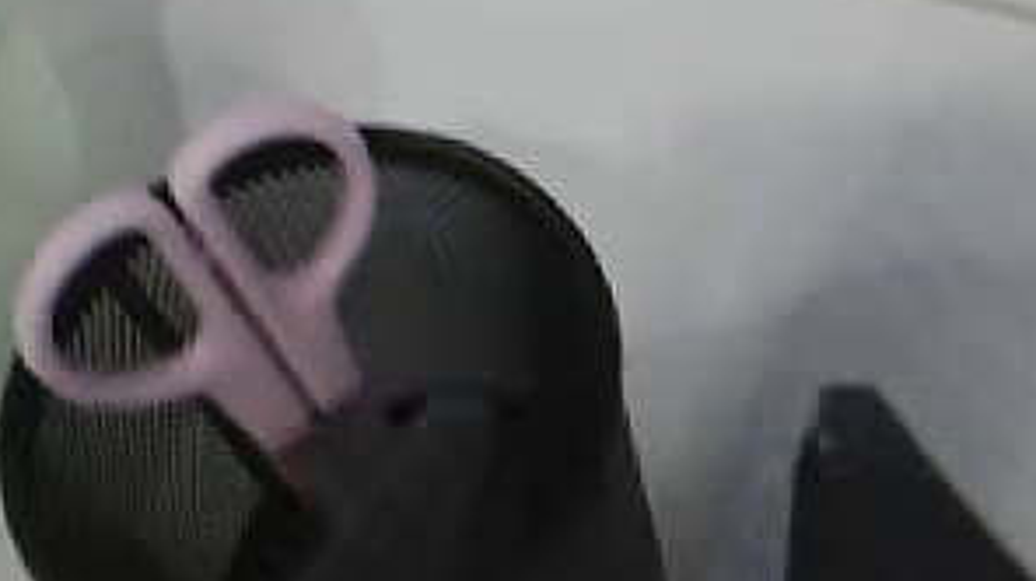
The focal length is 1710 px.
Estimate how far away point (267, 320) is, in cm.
24.4
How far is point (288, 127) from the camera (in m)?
0.23
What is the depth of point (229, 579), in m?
0.31
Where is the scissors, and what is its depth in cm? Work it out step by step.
Position in the image: (267, 355)
Edge pixels: (172, 400), (252, 106)
Size in the image = √((252 − 172)² + (400 − 106)²) = 305 px
True size ≈ 4.4 cm
Depth = focal length × true size / size in the image = 1710 × 4.4 / 305 = 24.7 cm
